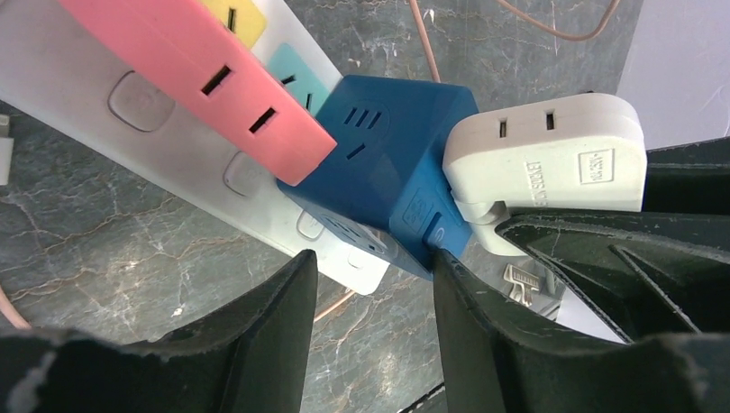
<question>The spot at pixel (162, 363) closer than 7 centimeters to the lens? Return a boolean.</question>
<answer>True</answer>
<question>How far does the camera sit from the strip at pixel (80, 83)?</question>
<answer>10.5 centimeters.</answer>
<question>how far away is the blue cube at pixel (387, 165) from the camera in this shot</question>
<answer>12.8 centimeters.</answer>
